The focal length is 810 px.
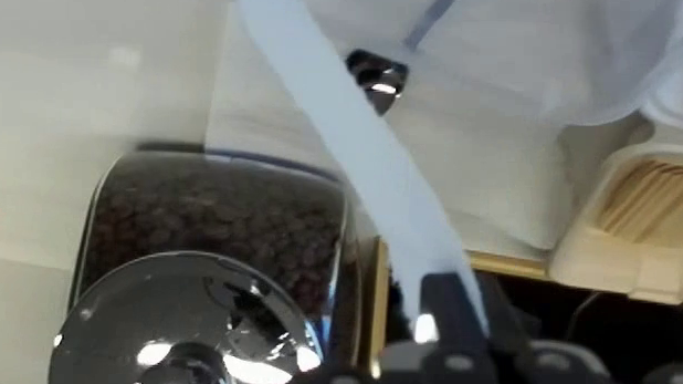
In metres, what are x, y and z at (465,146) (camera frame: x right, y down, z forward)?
(0.067, -0.024, 0.445)

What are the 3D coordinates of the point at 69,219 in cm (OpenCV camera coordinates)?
(-18.8, 1.9, 55.3)

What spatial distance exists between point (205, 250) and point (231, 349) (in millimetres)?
51

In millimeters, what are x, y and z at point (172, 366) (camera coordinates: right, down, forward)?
(-77, 80, 363)

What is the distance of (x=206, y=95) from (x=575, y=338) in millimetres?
292

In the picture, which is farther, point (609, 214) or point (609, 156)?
point (609, 214)

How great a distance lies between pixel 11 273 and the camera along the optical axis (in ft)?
1.979

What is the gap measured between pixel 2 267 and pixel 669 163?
1.534 ft

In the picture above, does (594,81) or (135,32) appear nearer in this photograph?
(594,81)

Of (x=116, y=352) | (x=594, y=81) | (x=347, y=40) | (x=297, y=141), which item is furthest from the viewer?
(x=297, y=141)

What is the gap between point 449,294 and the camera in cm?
15.6

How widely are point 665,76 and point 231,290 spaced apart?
0.205m

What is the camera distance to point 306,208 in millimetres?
419

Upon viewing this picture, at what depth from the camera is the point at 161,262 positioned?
36.7cm

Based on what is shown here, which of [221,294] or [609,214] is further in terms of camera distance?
[609,214]

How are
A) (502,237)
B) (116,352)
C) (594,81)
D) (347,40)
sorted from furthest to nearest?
1. (502,237)
2. (347,40)
3. (116,352)
4. (594,81)

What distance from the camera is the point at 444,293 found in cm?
15.6

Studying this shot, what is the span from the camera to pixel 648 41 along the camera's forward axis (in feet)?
0.845

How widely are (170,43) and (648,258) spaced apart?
0.972ft

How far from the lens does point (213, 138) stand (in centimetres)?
46.2

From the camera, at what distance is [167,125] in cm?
46.2

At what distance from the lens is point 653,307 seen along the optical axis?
0.523 m

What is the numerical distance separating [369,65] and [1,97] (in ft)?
0.710
